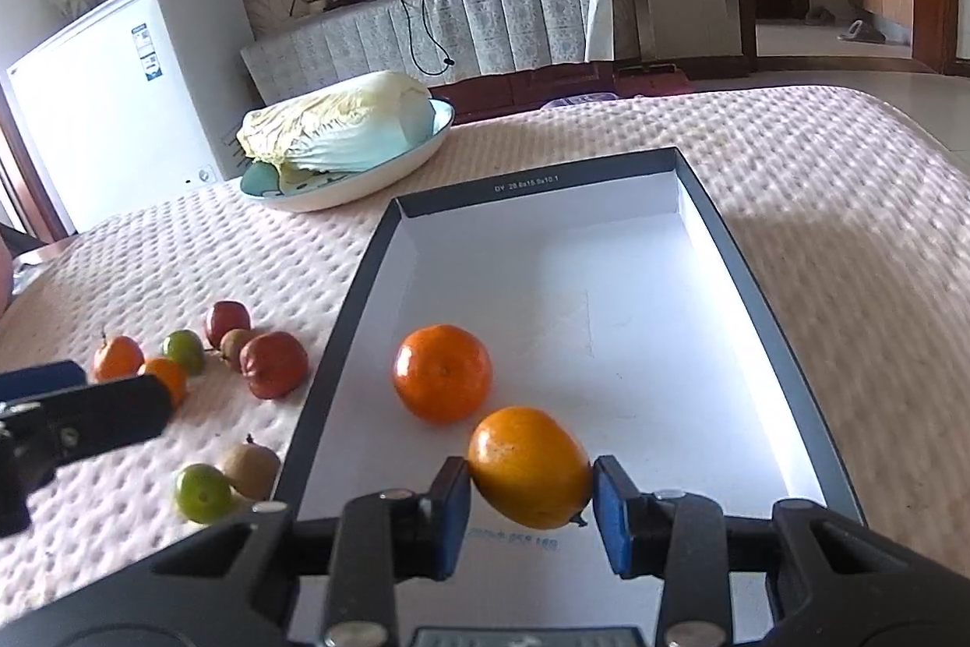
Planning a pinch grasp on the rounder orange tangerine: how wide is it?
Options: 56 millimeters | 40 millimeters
40 millimeters
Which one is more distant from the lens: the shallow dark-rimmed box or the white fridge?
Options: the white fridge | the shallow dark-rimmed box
the white fridge
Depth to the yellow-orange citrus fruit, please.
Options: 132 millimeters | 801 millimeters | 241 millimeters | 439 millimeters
132 millimeters
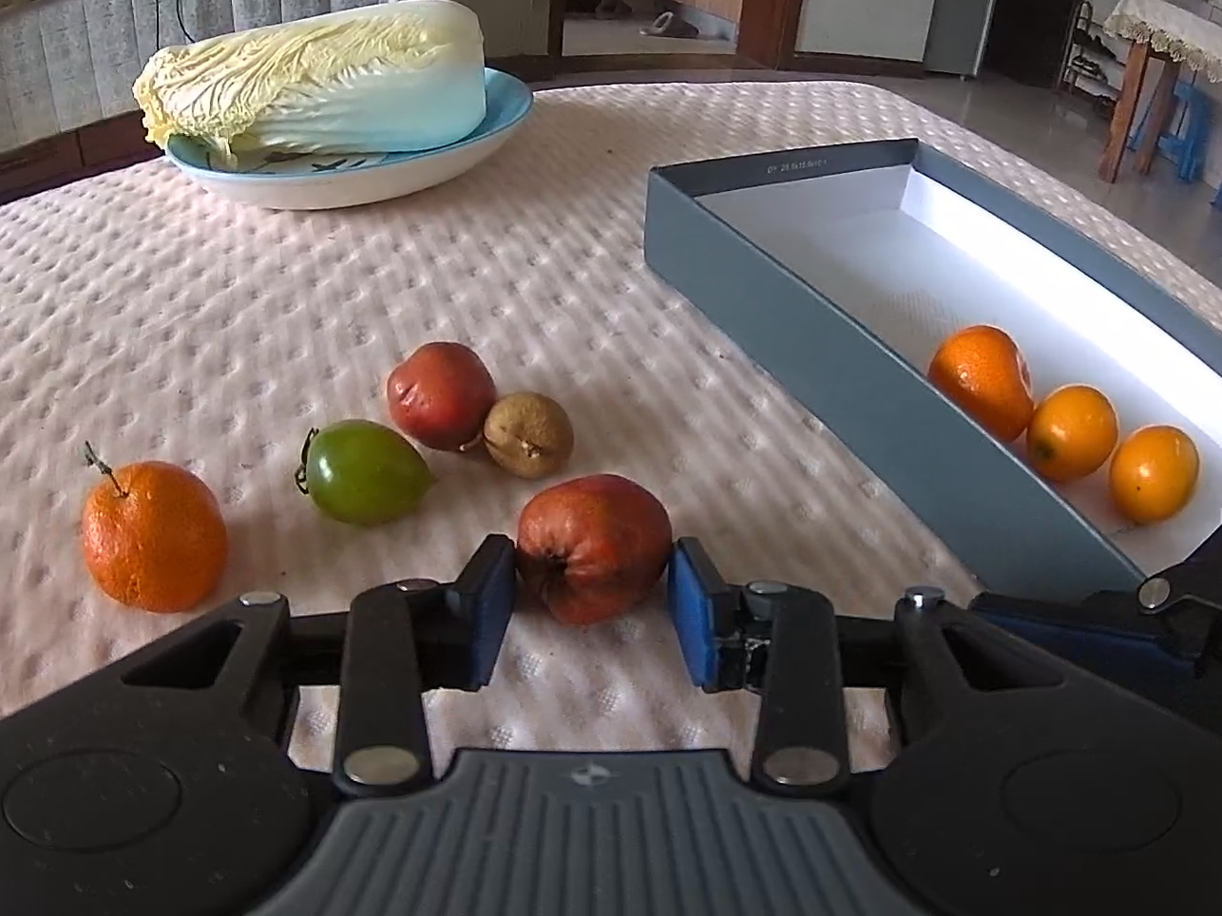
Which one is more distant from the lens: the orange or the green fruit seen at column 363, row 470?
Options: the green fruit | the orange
the green fruit
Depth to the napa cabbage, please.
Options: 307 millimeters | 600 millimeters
307 millimeters
